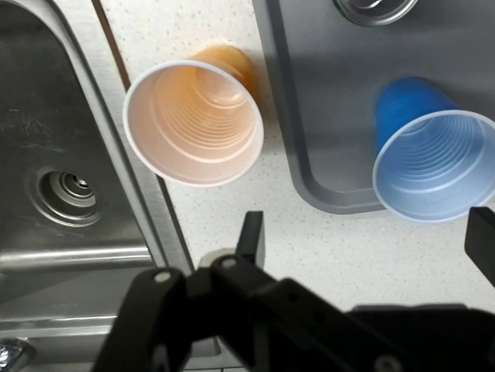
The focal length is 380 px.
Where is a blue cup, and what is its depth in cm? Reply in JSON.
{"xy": [443, 159], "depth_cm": 32.1}
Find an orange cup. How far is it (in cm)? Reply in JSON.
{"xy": [194, 125], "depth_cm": 32.1}
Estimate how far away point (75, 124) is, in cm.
52.1
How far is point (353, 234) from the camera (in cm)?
45.3
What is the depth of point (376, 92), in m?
0.353
